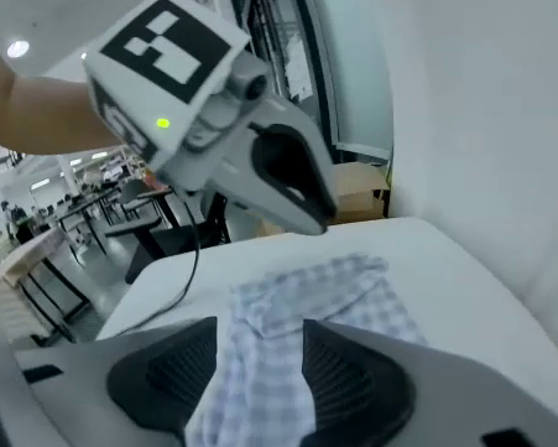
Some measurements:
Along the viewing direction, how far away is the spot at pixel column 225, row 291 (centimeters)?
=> 25.5 cm
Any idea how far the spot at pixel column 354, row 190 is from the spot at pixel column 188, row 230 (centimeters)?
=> 97.8 cm
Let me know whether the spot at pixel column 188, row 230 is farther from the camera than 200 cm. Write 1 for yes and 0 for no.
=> 0
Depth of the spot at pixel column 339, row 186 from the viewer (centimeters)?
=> 42.8 cm
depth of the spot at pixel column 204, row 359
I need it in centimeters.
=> 7.8 cm
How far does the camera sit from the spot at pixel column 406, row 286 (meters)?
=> 0.216 m
